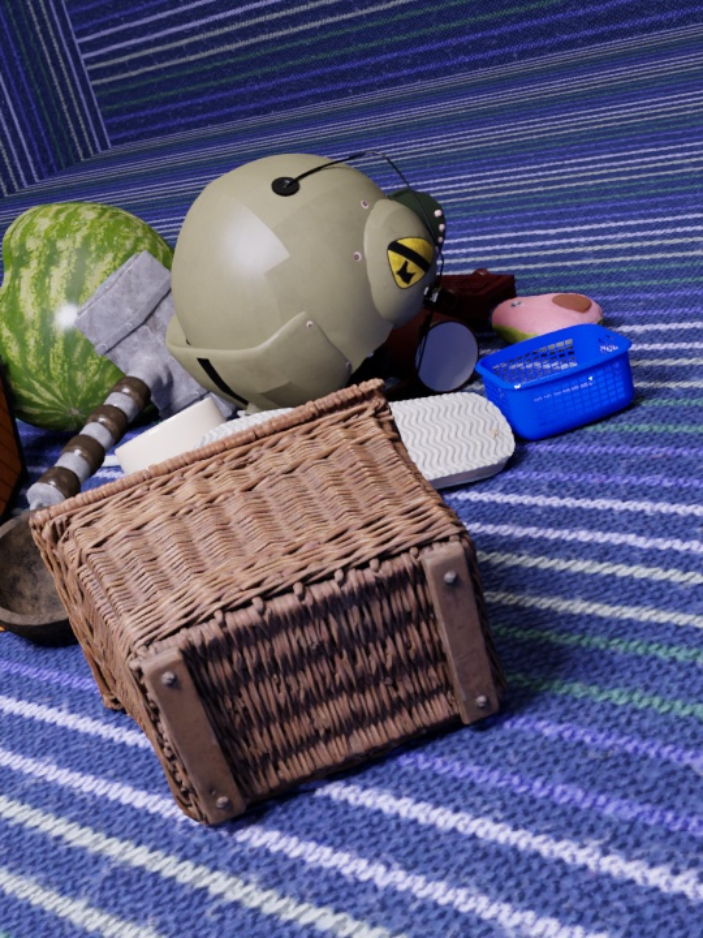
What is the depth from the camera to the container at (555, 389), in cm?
101.2
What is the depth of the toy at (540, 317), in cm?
116.0
